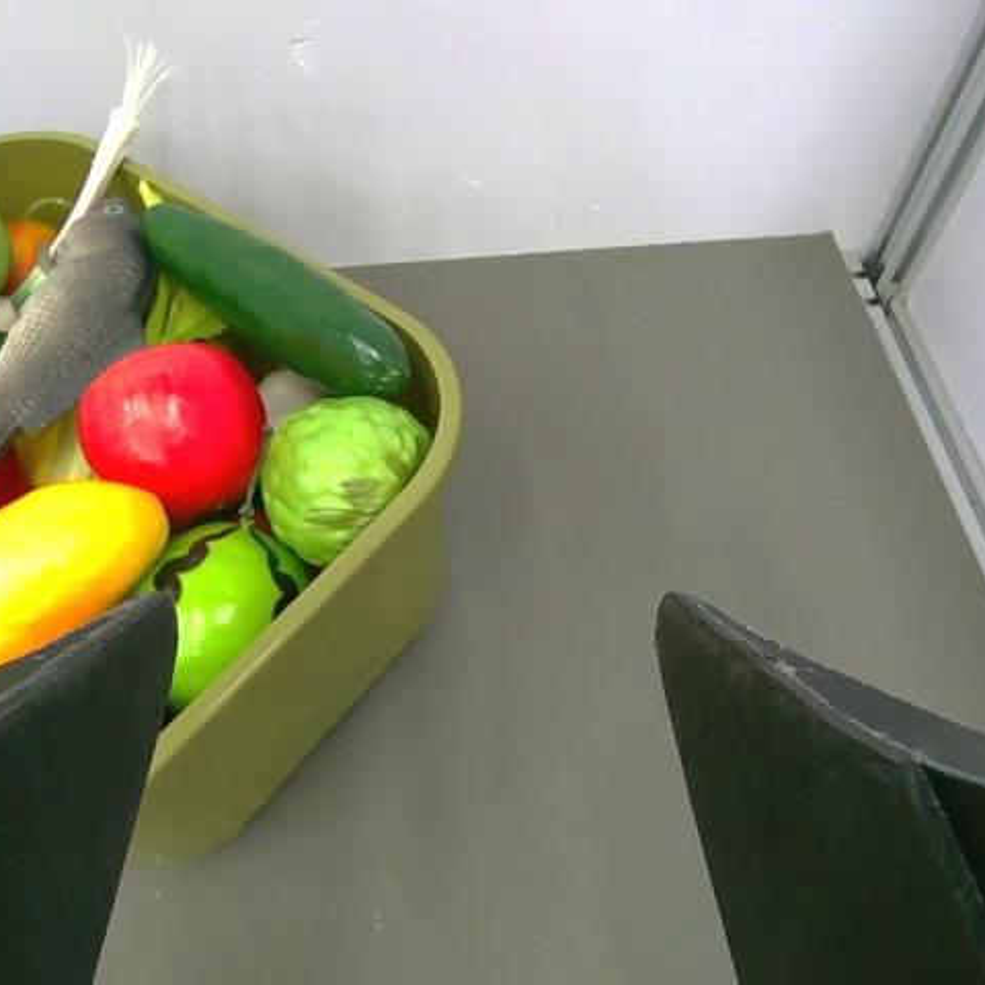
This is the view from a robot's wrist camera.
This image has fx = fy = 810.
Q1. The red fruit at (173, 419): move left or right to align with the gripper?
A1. Right.

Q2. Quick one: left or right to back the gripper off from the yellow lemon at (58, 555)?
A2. Right.

